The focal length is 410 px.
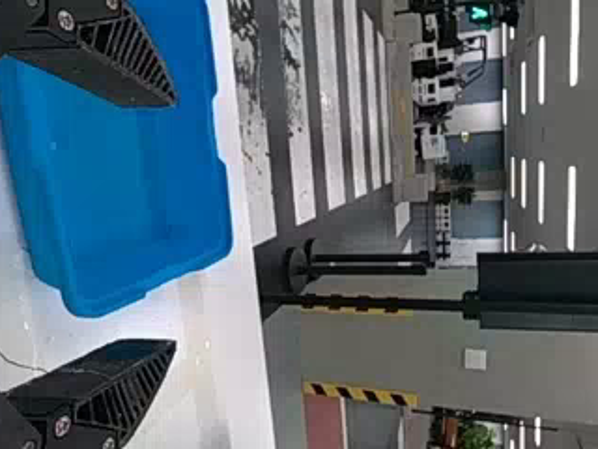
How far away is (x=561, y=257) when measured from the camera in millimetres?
1583

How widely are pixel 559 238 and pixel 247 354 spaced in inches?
275.20

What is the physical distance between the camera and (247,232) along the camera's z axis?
2.349 ft

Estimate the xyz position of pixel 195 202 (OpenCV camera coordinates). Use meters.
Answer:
(-0.130, -0.027, 0.521)

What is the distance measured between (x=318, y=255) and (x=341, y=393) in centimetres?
99.8

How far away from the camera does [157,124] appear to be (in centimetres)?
51.2

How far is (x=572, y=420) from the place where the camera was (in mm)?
2238

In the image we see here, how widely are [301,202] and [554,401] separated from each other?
2.020m

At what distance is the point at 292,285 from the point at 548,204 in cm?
623.5

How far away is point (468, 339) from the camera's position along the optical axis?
94.27 inches

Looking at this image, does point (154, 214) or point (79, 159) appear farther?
point (154, 214)

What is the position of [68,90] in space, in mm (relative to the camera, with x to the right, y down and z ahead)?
(-235, -137, 424)

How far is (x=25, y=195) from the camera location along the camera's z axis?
1.141ft

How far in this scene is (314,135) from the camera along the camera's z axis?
3.237 metres

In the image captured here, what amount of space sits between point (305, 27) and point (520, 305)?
8.313 ft

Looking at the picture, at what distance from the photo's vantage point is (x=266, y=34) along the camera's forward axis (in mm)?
2475

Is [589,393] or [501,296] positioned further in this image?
[589,393]

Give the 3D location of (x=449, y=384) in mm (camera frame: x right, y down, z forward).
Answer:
(950, 1009, 2489)

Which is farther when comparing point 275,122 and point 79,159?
point 275,122

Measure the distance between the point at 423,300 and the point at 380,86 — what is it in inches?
184.42

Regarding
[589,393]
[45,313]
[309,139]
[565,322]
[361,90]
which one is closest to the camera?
[45,313]

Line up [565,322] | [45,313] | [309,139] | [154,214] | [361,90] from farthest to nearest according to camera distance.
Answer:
1. [361,90]
2. [309,139]
3. [565,322]
4. [154,214]
5. [45,313]

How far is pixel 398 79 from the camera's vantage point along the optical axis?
701.8cm
